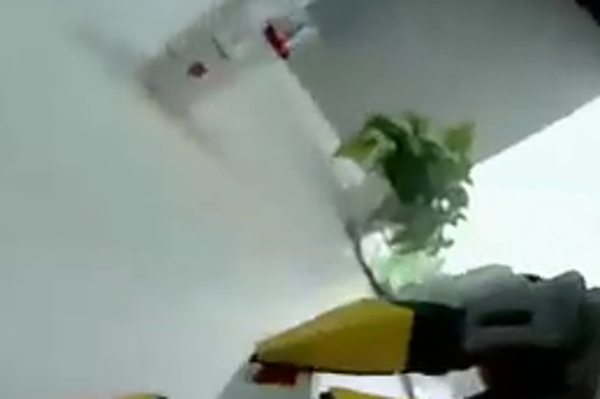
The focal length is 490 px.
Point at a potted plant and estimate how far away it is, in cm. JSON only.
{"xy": [422, 165], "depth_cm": 113.6}
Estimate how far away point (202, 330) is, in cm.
34.6
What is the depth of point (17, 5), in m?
0.32
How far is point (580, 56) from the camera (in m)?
2.46
